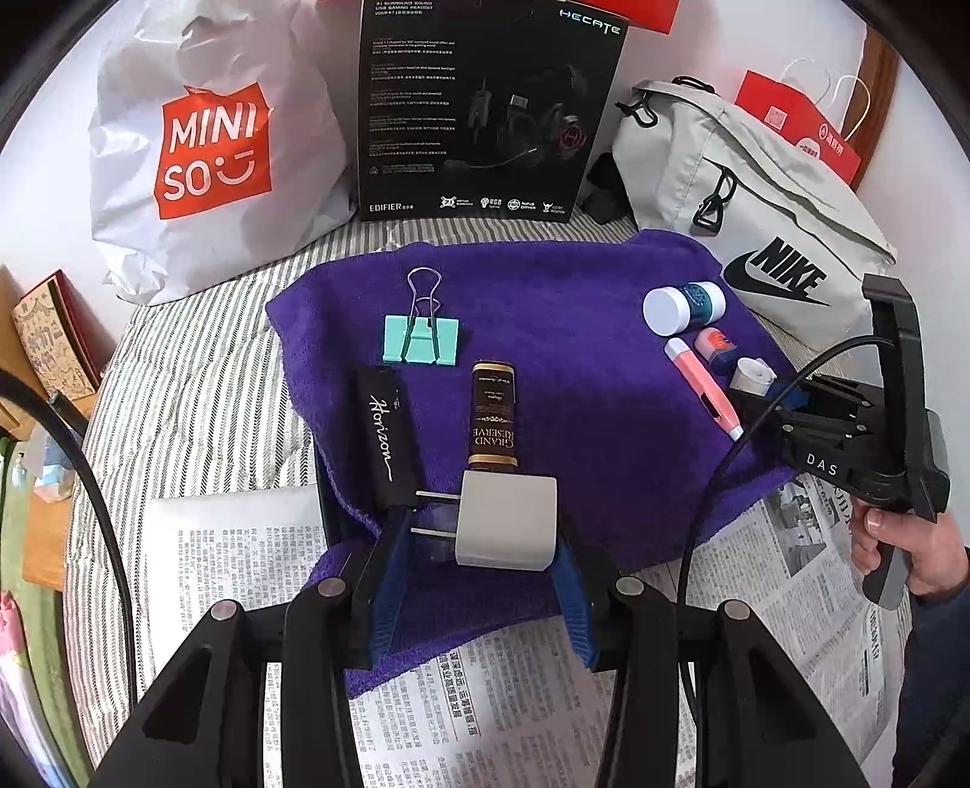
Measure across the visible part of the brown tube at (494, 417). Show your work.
Physical size ≈ 2.2 cm
Opposite edges: (470, 417), (515, 417)
Size in pixels = 515 − 470 = 45 px
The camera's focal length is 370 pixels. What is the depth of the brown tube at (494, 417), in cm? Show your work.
Distance = focal length × physical size / size in pixels = 370 × 2.2 / 45 = 18.1 cm
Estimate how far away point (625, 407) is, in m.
0.211
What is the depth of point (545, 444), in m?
0.191
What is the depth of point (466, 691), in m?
0.128
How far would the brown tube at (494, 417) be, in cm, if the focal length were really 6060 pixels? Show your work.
Distance = focal length × physical size / size in pixels = 6060 × 2.2 / 45 = 296.3 cm
